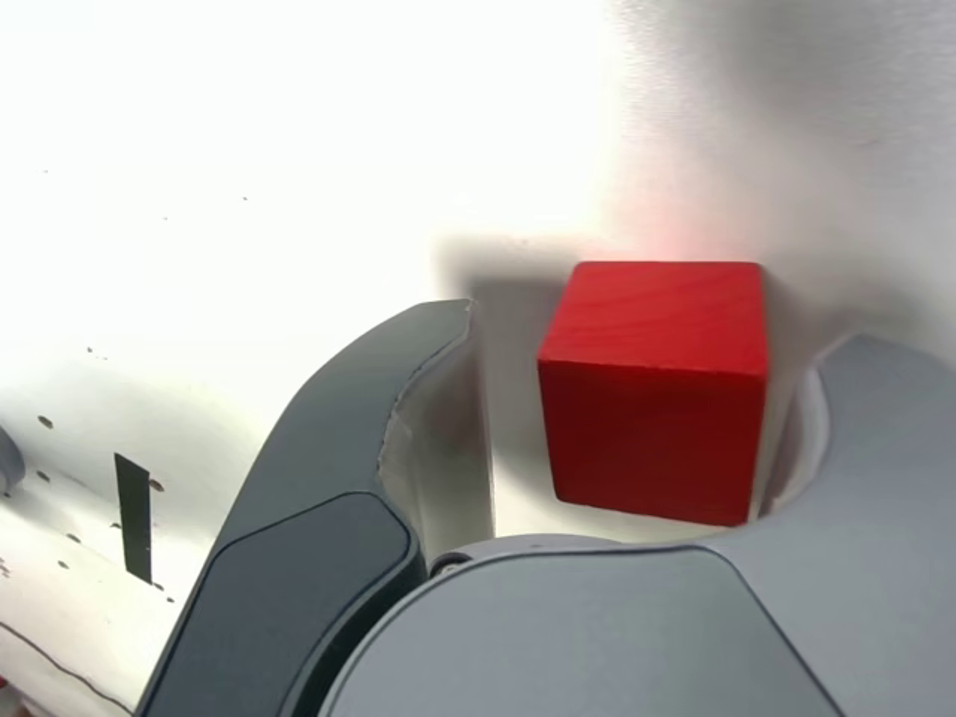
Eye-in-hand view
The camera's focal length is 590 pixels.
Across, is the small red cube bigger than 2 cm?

Yes.

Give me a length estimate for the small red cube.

Roughly 5 cm.

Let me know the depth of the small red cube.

Roughly 10 cm.

